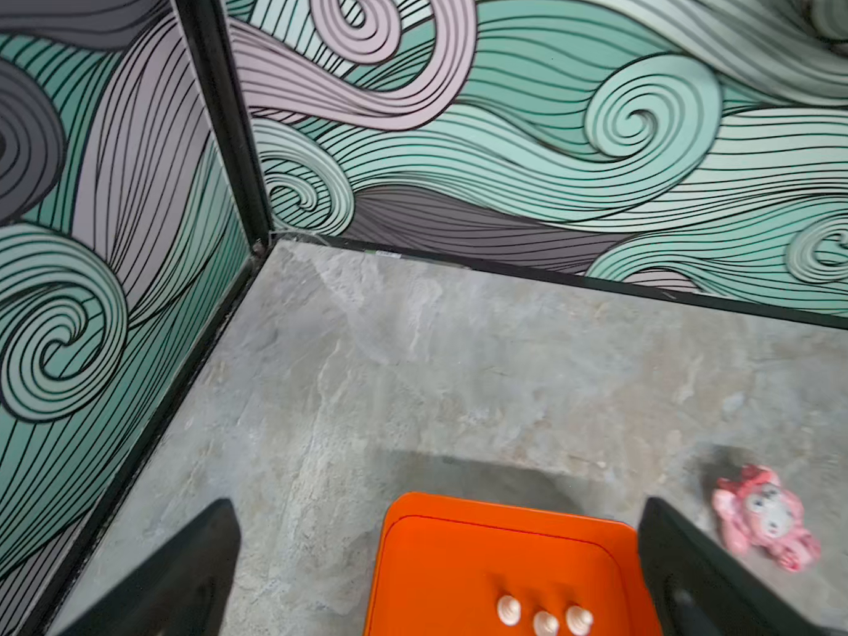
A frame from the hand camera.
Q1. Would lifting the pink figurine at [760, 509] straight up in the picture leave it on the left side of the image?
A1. no

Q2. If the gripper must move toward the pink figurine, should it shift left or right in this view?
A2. right

